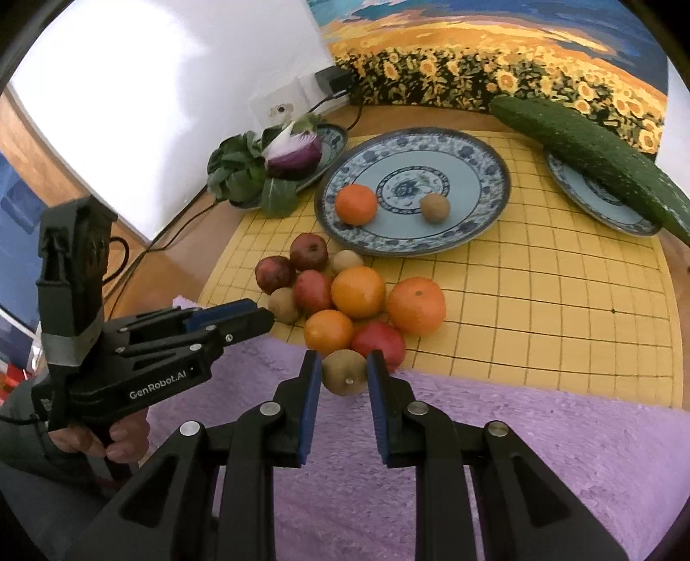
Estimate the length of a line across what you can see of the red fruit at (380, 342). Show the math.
Actual span ≈ 3.0 cm
Endpoints: (359, 329), (404, 358)
Span in pixels = √((404 − 359)² + (358 − 329)²) = 54 px
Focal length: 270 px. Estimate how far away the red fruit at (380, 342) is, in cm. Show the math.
Depth = focal length × actual span ÷ span in pixels = 270 × 3.0 ÷ 54 = 15.0 cm
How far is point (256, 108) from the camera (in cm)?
35.8
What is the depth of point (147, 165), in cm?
33.7
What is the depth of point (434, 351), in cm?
15.4
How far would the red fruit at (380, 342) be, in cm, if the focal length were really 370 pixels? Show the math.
Depth = focal length × actual span ÷ span in pixels = 370 × 3.0 ÷ 54 = 20.6 cm
